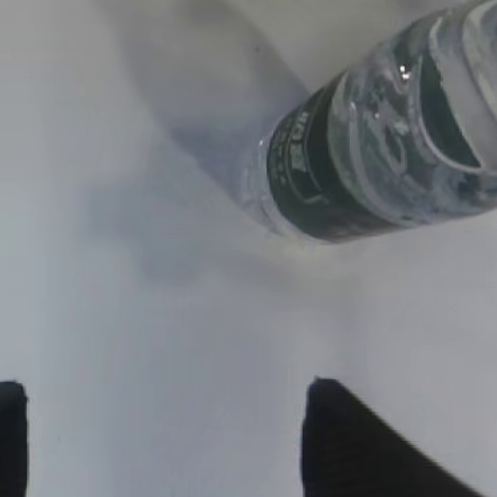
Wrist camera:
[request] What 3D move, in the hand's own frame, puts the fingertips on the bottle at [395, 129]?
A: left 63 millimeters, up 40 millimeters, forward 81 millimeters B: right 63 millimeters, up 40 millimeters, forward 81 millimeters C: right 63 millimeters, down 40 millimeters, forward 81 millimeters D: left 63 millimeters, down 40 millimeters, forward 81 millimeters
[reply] B
